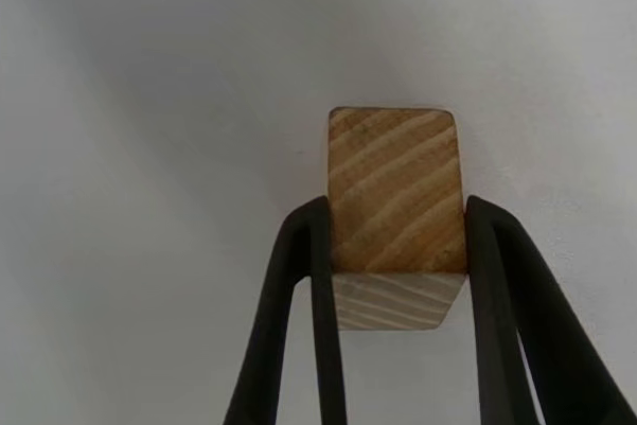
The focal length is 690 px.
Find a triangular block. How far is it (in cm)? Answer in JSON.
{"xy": [396, 189], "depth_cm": 12.0}
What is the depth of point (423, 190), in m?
0.120
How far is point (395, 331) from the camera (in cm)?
15.7
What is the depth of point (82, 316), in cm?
14.6
